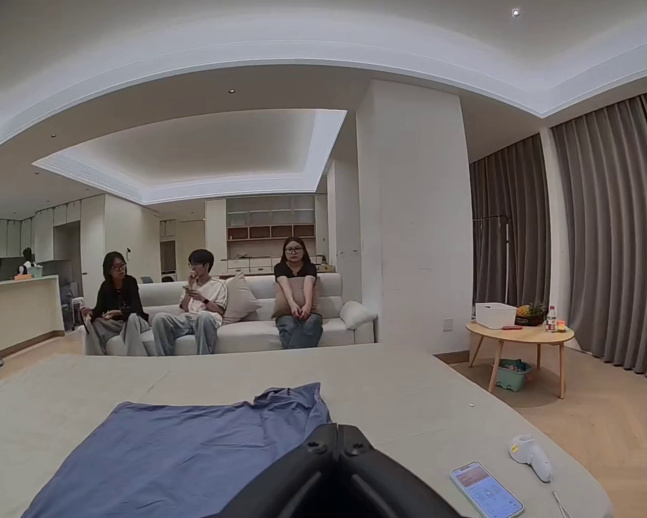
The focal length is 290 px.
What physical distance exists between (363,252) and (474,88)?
183.8cm

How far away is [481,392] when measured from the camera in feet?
2.246

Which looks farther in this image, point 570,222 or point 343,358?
point 570,222

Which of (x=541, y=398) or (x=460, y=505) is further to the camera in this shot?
(x=541, y=398)

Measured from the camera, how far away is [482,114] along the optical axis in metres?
2.443

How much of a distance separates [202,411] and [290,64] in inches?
88.10

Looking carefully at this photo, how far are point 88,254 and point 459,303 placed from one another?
5791mm

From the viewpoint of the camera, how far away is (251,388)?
0.831 metres

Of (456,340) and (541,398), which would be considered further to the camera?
(456,340)

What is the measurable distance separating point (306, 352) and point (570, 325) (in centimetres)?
287.1

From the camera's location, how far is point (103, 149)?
10.330 feet

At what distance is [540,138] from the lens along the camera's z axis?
8.198 ft

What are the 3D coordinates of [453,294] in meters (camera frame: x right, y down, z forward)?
(1.042, 0.258, 2.128)

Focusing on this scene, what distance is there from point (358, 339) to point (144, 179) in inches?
204.62

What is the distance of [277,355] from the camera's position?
119.6 cm

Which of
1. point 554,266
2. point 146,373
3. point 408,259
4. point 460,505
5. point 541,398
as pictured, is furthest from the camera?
point 554,266

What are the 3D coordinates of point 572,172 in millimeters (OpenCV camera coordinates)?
(2519, -1024, 2158)

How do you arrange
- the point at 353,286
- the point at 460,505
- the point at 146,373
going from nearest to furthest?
the point at 460,505
the point at 146,373
the point at 353,286

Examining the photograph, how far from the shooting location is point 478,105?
2.277 m

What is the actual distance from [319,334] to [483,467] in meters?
1.708

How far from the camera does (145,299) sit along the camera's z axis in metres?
2.558

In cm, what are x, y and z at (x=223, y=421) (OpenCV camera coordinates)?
(-26.0, 40.0, 61.7)

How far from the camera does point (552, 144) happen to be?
7.698 feet
